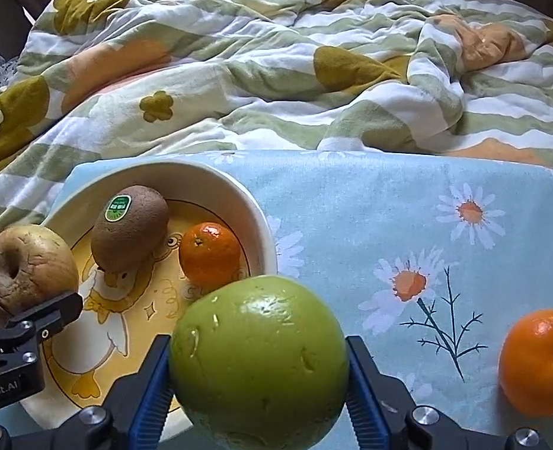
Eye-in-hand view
> Looking at this photo, would you say the brown apple at pixel x=27, y=275 is nearer to the camera than the green apple at pixel x=258, y=367?
no
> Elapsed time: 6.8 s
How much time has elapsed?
6.8 seconds
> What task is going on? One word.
Grasping
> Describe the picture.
A black gripper holds a round green fruit above a daisy-print cloth, near a plate of fruit and another orange fruit, with a patterned fabric behind.
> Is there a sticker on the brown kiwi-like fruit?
Yes, a green one.
